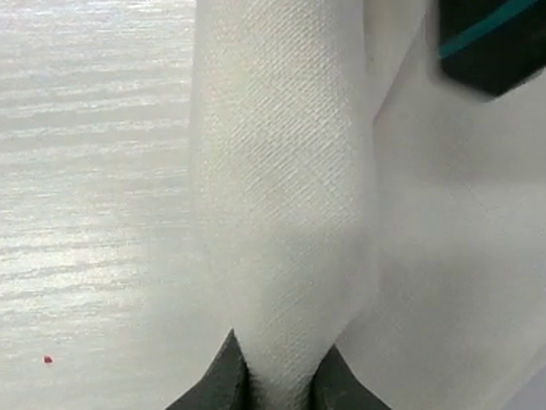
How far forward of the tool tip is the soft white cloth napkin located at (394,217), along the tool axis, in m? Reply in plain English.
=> Around 0.030 metres forward.
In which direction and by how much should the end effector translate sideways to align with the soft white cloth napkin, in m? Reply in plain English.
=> Approximately 0.029 metres to the right.
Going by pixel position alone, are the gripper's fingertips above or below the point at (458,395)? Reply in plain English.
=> In the photo, the gripper's fingertips are above the point at (458,395).
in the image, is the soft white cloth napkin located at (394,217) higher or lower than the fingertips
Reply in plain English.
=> The soft white cloth napkin located at (394,217) is higher in the image.
